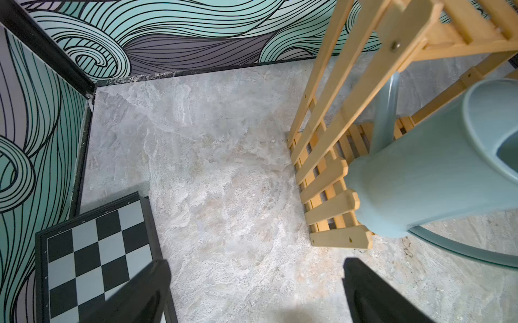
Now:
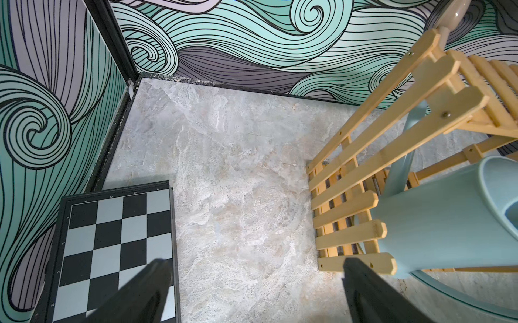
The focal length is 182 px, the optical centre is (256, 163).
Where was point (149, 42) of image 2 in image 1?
[89, 46]
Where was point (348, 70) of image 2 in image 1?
[318, 16]
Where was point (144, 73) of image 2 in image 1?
[100, 82]
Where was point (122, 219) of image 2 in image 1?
[98, 241]
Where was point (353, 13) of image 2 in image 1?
out of view
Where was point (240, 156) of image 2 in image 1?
[213, 146]
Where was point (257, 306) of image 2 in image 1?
[252, 294]
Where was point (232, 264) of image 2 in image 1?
[221, 259]
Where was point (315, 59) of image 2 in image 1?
[275, 14]
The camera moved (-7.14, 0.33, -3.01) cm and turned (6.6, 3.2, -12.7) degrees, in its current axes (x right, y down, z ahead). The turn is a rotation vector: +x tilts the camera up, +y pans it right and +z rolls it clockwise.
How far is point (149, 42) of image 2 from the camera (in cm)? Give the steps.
Match in image 1: (89, 46)
Lens distortion: small, but non-square pixels can throw off triangulation
Depth ≈ 42.6 cm
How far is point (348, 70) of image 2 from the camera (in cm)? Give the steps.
Match in image 1: (318, 16)
Lens distortion: small, but non-square pixels can throw off triangulation
Depth ≈ 50.0 cm
